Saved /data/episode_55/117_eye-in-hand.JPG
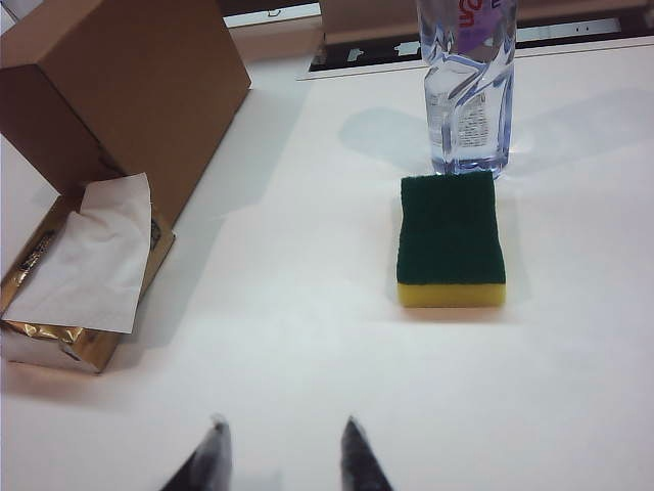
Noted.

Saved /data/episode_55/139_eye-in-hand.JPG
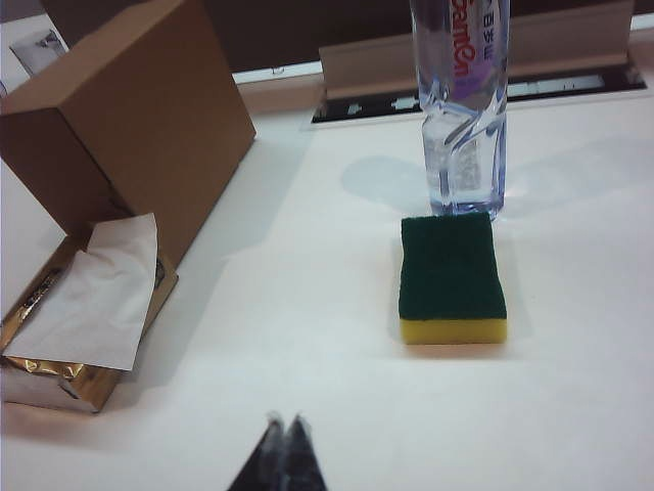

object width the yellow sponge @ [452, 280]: 0.067 metres
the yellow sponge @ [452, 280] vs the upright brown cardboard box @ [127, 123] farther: the upright brown cardboard box
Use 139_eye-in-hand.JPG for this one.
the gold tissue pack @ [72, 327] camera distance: 0.336 metres
